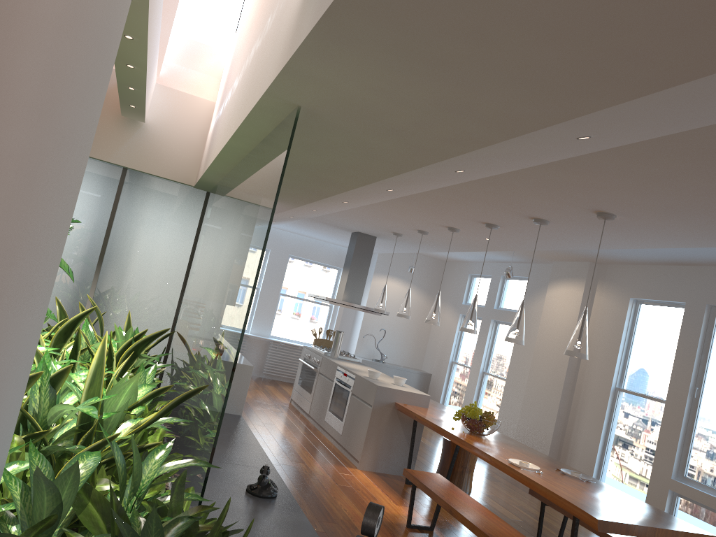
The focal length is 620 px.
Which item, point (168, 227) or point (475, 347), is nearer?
point (168, 227)

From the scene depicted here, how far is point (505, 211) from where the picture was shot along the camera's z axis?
4.87 m

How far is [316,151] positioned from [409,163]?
1.72 ft

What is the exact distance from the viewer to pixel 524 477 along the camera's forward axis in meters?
4.08

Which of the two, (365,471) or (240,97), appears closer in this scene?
(240,97)

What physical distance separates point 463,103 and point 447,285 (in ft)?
29.2

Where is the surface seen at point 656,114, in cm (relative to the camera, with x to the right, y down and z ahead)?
(99, -51, 205)

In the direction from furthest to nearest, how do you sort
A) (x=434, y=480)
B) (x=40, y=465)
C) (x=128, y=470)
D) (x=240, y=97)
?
(x=434, y=480) → (x=240, y=97) → (x=128, y=470) → (x=40, y=465)

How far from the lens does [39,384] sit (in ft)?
8.32

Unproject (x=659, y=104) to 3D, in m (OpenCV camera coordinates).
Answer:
(0.91, -0.49, 1.87)

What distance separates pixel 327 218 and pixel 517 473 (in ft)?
14.3

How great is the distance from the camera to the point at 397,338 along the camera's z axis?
1084cm

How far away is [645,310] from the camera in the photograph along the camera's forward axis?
6737 millimetres

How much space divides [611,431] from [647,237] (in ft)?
9.77

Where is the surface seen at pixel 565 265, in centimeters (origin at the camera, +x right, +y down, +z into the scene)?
(261, -4, 781)

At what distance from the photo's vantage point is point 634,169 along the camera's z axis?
3.15m

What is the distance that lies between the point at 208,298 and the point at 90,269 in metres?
2.35

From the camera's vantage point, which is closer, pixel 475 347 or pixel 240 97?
pixel 240 97

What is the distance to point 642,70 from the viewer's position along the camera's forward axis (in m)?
1.58

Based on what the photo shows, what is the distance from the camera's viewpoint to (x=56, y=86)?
157cm

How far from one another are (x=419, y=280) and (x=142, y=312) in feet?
19.8

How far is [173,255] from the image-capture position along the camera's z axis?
19.2ft

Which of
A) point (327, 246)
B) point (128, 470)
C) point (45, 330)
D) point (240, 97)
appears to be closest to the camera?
point (128, 470)
